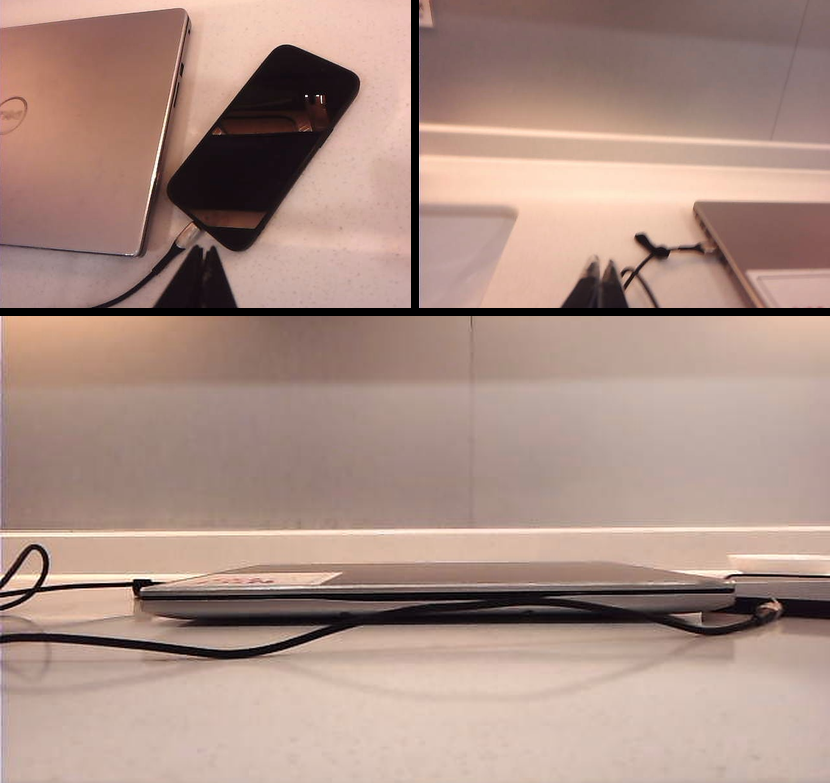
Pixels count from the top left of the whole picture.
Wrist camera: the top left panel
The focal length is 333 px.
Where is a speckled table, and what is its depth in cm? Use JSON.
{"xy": [395, 198], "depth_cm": 22.8}
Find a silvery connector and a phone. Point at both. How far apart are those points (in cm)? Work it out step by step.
Silvery connector: pixel (187, 234), depth ≈ 24.4 cm
Phone: pixel (266, 146), depth ≈ 25.5 cm
Offset across the image ≈ 8.6 cm
Depth offset = 25.5 − 24.4 = 1.1 cm
Straight-line distance = √(offset across the image² + depth offset²) = √(8.6² + 1.1²) = 8.7 cm
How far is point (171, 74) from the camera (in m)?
0.29
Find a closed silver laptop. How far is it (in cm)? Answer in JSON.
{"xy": [79, 123], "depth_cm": 29.0}
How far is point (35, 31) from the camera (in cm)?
35.9
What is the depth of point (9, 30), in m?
0.37
